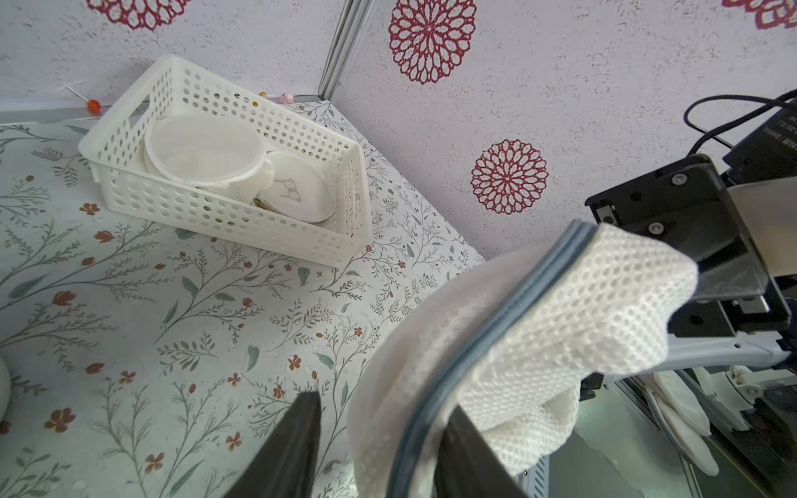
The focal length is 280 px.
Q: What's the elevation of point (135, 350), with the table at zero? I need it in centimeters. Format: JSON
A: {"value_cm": 0.0}
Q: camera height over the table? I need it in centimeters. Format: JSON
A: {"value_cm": 35.2}
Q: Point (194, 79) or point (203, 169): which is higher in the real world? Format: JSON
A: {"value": "point (194, 79)"}
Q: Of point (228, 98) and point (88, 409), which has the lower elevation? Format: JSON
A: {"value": "point (88, 409)"}
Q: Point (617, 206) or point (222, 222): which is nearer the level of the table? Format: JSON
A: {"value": "point (222, 222)"}
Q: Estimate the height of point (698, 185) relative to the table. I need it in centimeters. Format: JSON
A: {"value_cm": 35.9}
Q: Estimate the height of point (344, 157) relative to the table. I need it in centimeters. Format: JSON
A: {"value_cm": 3.3}
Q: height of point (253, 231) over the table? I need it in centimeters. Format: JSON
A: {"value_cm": 3.0}
